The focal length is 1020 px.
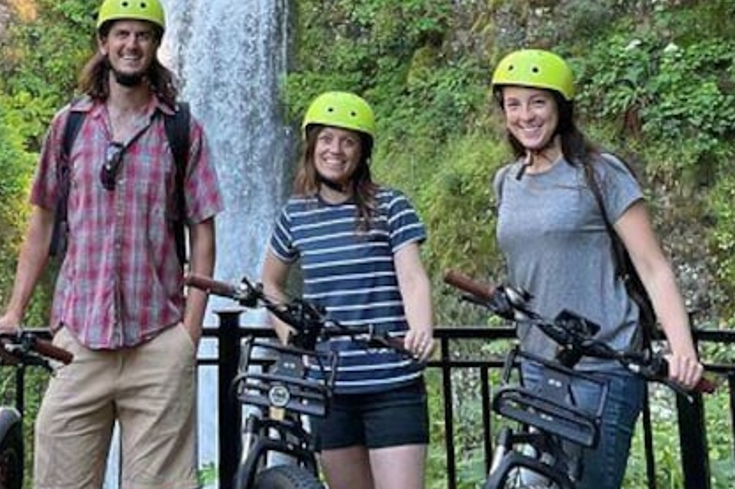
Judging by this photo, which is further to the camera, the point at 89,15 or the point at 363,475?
the point at 89,15

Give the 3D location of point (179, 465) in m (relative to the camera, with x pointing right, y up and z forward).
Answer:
(-0.68, -0.80, 3.58)

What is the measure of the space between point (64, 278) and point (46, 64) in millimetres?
13151

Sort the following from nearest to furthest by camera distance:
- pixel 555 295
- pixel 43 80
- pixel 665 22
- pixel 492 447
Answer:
1. pixel 555 295
2. pixel 492 447
3. pixel 665 22
4. pixel 43 80

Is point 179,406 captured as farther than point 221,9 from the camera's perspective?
No

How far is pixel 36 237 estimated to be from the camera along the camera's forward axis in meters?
3.78

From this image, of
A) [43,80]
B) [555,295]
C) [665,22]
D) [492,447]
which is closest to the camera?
[555,295]

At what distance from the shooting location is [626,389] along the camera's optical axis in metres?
3.15

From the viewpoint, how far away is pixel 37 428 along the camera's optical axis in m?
3.57

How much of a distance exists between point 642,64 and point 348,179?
929 cm

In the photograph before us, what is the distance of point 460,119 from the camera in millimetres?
13940

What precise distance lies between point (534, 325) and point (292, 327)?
2.51ft

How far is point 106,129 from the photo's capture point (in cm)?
367

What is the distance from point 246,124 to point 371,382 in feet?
43.6

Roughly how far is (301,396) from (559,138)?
1.15 meters

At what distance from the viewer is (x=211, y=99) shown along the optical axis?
1637 centimetres

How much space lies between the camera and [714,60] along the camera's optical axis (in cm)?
1177

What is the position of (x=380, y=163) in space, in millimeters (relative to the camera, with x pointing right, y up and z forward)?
(162, 1116, 14239)

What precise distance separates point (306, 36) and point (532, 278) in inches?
548

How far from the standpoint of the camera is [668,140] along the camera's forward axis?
38.0ft

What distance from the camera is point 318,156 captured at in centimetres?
347

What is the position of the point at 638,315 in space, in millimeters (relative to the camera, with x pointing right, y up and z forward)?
(834, -223, 3250)

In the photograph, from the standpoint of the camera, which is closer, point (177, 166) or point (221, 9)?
point (177, 166)
